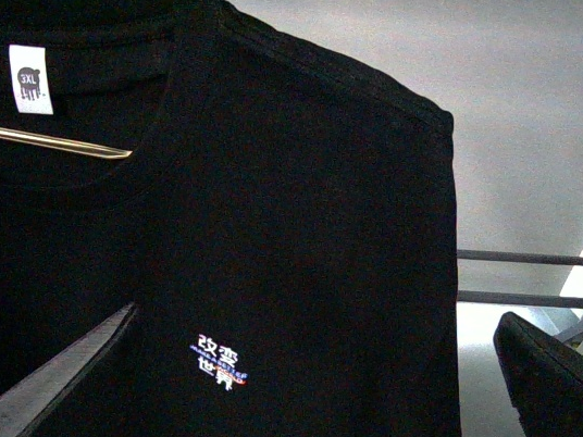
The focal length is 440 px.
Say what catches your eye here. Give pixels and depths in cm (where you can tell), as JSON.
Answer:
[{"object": "black T-shirt", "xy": [309, 213], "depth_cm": 22.8}, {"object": "thin bronze shirt hanger", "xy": [37, 138]}]

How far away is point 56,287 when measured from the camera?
0.778 ft

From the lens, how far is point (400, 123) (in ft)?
0.75

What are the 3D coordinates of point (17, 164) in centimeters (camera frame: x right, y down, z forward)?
(-15.1, -3.0, 23.4)

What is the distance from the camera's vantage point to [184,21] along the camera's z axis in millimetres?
212

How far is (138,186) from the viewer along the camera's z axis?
223 millimetres

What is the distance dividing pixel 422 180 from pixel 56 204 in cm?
19.4

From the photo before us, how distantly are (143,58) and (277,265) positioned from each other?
12.8 centimetres

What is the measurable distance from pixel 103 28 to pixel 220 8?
63 mm

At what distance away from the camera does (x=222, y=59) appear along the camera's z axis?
8.52 inches

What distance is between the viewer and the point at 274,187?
0.23 m

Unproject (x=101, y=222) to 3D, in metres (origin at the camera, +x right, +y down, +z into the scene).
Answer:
(-0.102, 0.002, 0.229)

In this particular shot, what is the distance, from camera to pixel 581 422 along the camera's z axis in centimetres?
7.7

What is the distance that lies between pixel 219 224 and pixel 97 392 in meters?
0.15

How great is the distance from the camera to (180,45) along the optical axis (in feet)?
0.69
